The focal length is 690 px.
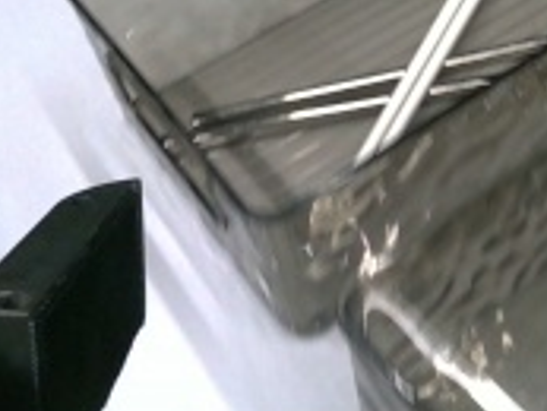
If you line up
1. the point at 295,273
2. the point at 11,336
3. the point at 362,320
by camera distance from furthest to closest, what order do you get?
the point at 295,273 > the point at 362,320 > the point at 11,336

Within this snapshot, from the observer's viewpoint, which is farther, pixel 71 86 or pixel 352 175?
pixel 71 86

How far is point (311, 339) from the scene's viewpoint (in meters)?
0.243

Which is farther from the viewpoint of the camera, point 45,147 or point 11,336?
point 45,147

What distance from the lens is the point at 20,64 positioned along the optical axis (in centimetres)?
36.0

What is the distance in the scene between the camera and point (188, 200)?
285mm

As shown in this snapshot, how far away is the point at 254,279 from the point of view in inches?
9.44

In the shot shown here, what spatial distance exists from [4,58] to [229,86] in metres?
0.131

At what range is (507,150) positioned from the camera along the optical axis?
227 millimetres

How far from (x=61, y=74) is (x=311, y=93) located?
5.28 inches

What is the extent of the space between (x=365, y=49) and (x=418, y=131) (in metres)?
0.143

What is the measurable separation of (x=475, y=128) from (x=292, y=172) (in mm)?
98

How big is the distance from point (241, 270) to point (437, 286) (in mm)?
80

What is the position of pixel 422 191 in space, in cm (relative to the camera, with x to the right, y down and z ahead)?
(4.6, -0.5, 21.3)

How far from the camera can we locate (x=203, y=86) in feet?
1.072

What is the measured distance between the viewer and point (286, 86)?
1.043 feet

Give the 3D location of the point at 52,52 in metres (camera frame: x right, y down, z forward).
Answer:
(-0.116, -0.081, 0.362)

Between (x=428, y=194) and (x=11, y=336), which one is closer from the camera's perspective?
(x=11, y=336)

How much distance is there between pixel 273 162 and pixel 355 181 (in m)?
0.107

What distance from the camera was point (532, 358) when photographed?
226 mm

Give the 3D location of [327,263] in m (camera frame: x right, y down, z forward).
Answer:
(0.017, 0.018, 0.212)

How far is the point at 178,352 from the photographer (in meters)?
0.249

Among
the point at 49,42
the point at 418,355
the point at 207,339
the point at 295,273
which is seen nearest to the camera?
the point at 295,273
